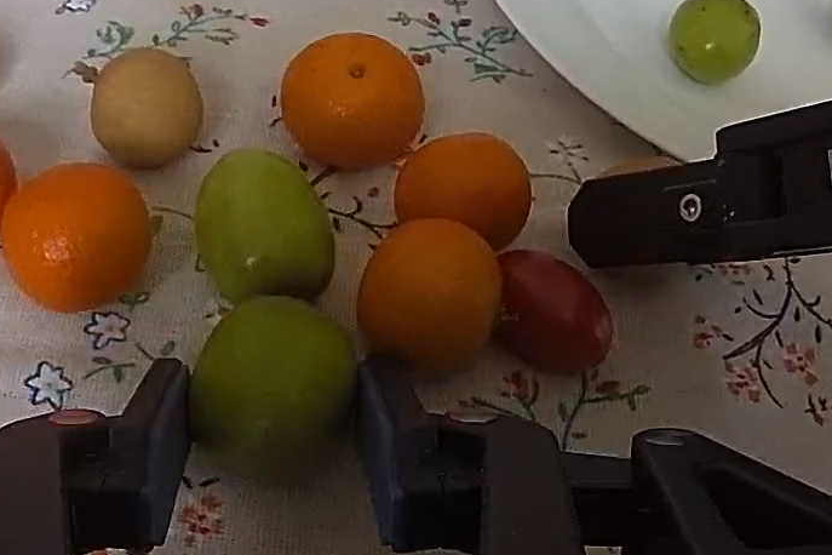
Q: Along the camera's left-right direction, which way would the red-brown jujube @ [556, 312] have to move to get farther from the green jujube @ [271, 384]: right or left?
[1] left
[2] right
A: 2
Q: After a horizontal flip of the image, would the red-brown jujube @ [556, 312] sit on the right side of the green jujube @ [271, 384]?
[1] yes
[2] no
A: 2
